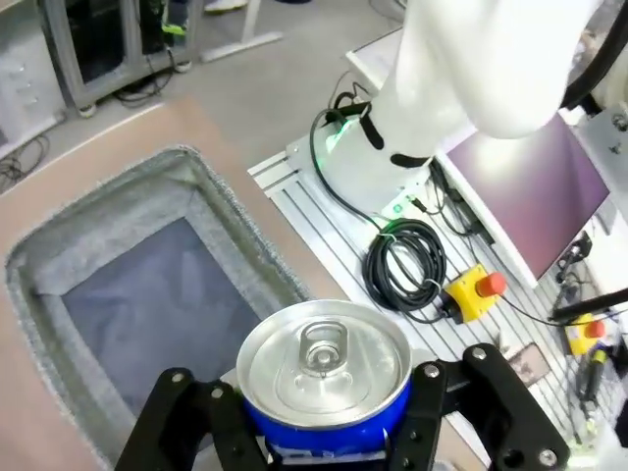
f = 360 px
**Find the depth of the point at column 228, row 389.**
102 mm

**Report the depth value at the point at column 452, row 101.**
363 mm

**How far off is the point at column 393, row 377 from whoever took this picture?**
96 mm

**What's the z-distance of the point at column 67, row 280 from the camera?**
296 mm

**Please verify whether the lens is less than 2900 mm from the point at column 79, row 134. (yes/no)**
Yes

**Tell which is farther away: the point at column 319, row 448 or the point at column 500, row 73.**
The point at column 500, row 73

